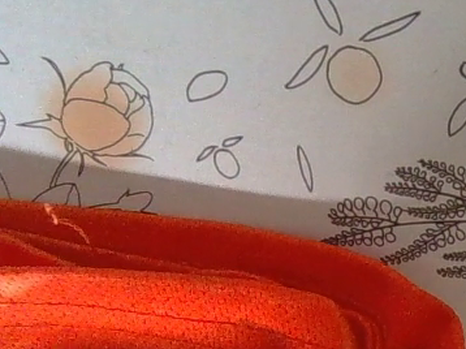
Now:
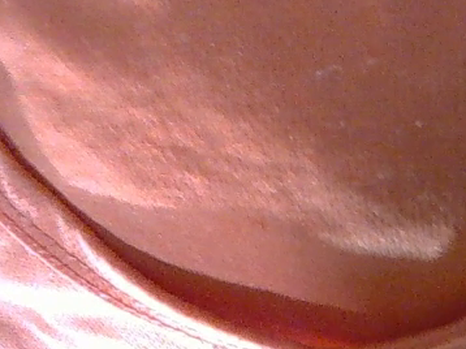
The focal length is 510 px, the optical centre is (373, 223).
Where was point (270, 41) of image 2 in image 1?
out of view
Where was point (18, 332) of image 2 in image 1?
out of view
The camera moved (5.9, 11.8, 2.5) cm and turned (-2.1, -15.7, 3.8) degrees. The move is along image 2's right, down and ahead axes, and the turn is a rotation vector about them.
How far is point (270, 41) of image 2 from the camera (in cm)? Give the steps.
Same point in image 1: out of view, so can't triangulate
Estimated depth ≈ 8.9 cm
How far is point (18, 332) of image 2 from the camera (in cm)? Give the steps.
Same point in image 1: out of view, so can't triangulate
Estimated depth ≈ 14.7 cm
